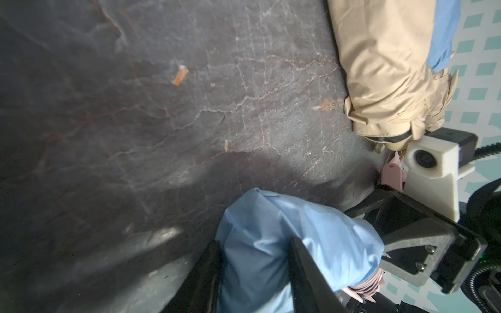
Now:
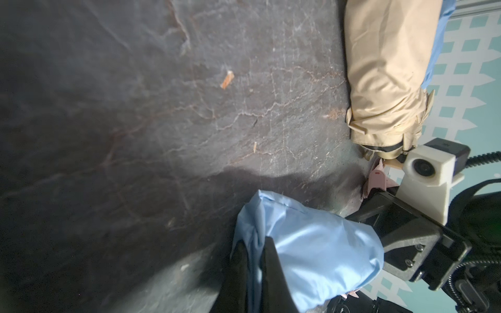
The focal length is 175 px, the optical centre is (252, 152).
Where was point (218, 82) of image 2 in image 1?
[169, 78]
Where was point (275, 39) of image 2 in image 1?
[237, 27]
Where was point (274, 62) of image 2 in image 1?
[240, 53]
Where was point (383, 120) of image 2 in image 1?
[384, 107]
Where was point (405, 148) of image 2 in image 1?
[415, 137]
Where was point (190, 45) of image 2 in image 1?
[126, 41]
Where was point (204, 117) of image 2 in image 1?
[155, 116]
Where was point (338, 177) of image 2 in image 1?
[342, 173]
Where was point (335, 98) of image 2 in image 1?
[327, 88]
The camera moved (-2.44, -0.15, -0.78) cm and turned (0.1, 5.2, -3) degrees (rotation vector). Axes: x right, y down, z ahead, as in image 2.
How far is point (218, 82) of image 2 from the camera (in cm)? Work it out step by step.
In image 1: (169, 78)
Lens distortion: small, but non-square pixels can throw off triangulation
Estimated depth ≈ 7.7 cm
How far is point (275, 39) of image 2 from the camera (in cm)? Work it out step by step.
In image 1: (237, 27)
Lens distortion: small, but non-square pixels can throw off triangulation
Estimated depth ≈ 9.3 cm
